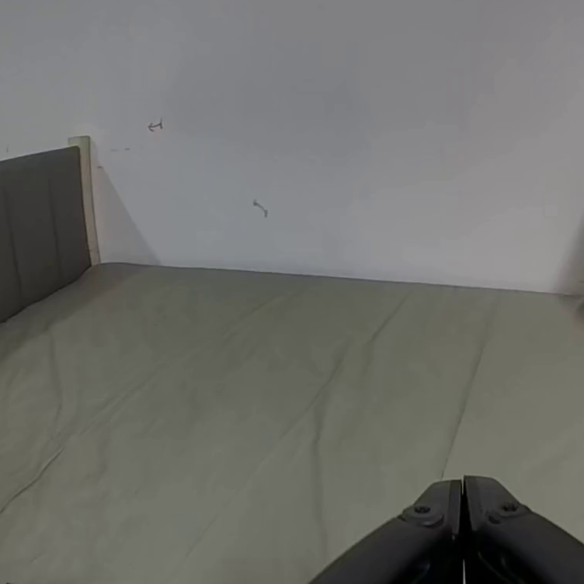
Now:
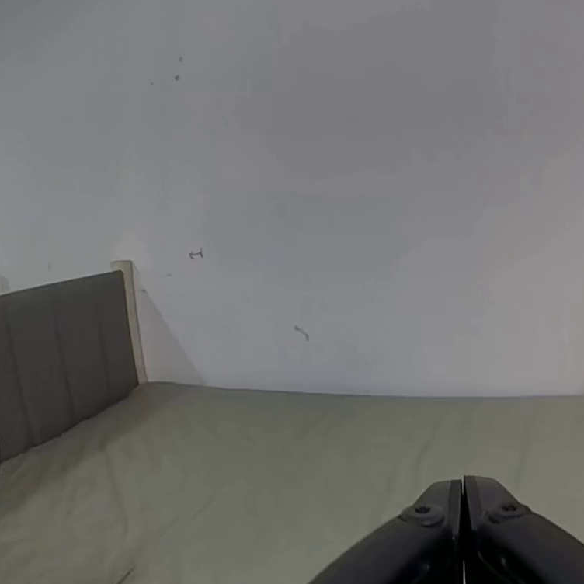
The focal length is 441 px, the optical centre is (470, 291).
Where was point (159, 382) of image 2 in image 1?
[113, 263]
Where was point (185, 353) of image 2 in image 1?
[140, 231]
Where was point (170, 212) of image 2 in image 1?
[131, 82]
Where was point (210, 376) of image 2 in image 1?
[164, 255]
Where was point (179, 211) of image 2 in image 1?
[140, 81]
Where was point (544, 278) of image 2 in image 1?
[520, 166]
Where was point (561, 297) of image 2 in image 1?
[535, 189]
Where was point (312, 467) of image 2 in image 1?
[259, 344]
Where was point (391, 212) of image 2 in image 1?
[364, 83]
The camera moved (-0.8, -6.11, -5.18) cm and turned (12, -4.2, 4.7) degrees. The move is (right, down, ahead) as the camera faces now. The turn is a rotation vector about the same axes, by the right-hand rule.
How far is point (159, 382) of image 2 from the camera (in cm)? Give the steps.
Same point in image 1: (113, 263)
Lens distortion: too large to triangulate
Depth by eye ≈ 115.2 cm
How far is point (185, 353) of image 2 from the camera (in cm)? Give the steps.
Same point in image 1: (140, 231)
Lens distortion: too large to triangulate
Depth by eye ≈ 116.0 cm
